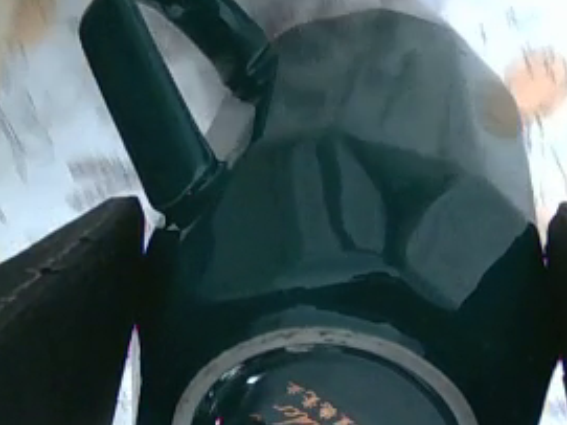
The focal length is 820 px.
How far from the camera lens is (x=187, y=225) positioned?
12.6 cm

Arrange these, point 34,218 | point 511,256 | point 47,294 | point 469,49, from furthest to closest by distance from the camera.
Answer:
point 34,218 > point 469,49 > point 511,256 > point 47,294

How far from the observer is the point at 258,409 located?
0.117 metres

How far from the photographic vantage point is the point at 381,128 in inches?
5.05

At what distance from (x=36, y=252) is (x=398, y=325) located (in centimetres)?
5.1

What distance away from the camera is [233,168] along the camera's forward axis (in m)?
0.127

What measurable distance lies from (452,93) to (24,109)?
5.12 inches

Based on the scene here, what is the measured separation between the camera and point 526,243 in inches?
5.11

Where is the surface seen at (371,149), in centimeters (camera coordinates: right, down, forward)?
(1.3, -1.0, 12.3)

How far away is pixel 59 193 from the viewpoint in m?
0.238

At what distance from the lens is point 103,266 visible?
0.127 metres

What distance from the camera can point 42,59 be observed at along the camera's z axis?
22.0 cm

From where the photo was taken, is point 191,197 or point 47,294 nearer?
point 47,294

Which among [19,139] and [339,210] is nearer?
[339,210]

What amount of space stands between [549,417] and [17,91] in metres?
0.186

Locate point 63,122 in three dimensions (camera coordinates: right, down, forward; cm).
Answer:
(-6.0, -2.5, 22.8)

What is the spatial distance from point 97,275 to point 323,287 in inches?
1.39

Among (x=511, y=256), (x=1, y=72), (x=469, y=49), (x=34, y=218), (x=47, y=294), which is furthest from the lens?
(x=34, y=218)

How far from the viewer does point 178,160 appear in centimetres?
13.0

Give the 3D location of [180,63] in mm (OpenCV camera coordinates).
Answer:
(-27, -39, 214)

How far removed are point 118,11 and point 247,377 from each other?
0.063 m

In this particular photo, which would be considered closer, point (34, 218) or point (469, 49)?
point (469, 49)
